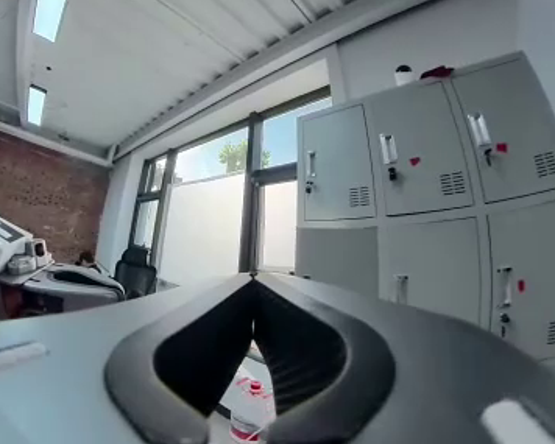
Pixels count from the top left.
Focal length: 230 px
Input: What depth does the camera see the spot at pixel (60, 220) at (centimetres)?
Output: 335.9
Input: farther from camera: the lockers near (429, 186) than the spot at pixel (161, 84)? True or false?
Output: false
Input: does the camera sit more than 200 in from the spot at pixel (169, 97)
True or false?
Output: false
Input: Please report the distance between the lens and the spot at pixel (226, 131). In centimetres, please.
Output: 245.0
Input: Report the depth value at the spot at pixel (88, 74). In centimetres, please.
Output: 170.0
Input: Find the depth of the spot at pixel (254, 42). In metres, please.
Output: 1.545
